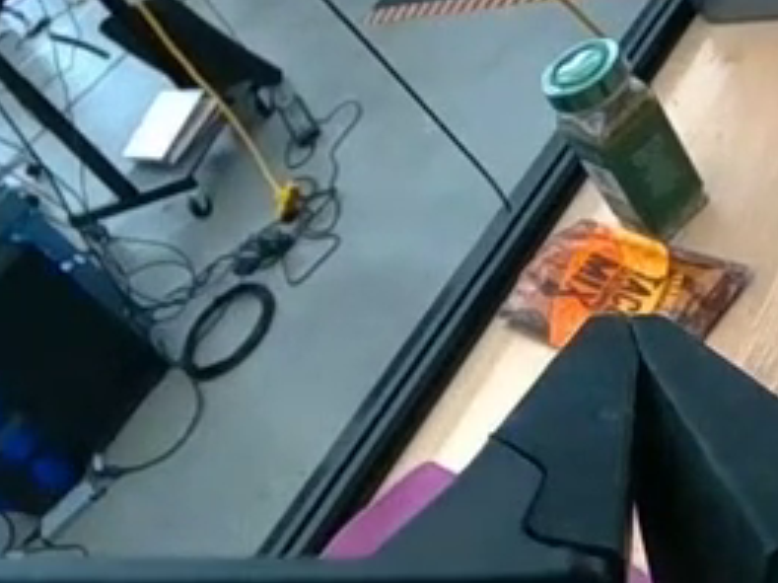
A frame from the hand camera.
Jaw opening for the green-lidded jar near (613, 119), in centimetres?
About 4.9 centimetres, judging by the image.
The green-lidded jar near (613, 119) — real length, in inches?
Somewhere around 4.5 inches.
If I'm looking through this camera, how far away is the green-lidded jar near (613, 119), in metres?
That's 0.485 metres.
